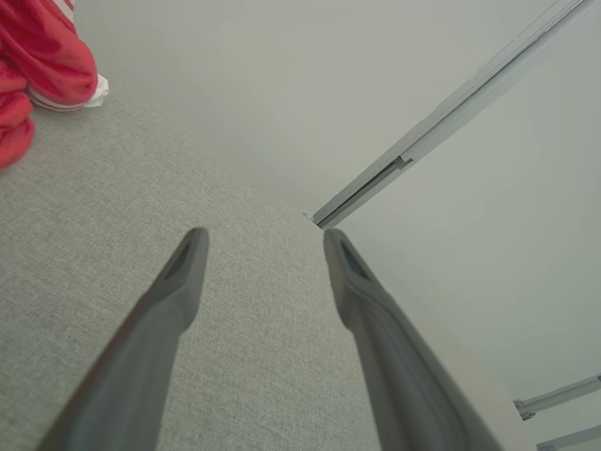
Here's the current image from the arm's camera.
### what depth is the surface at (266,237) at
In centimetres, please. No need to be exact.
34 cm or so.

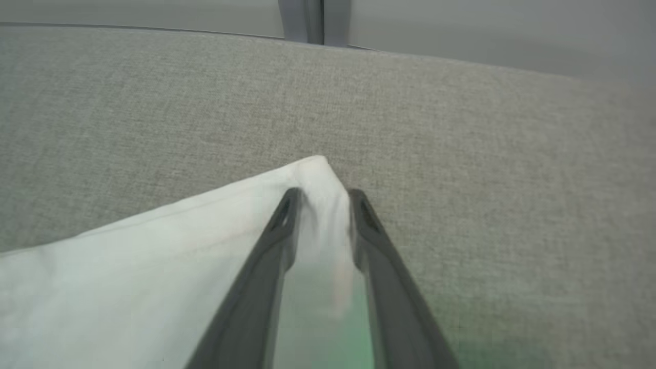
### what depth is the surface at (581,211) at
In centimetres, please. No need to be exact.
11 cm or so.

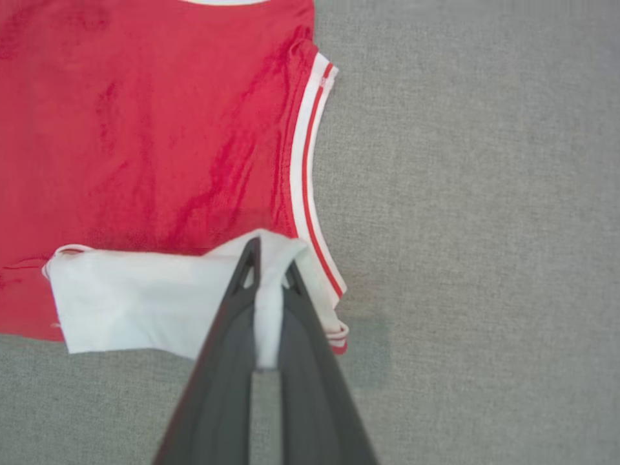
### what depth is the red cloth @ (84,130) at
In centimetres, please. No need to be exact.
19 cm or so.

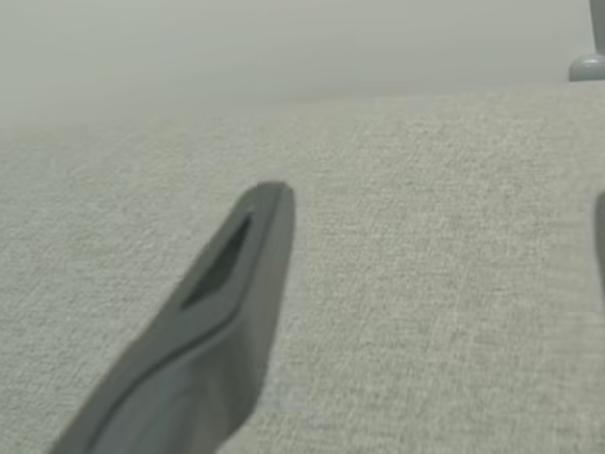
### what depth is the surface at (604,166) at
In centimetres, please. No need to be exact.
28 cm or so.

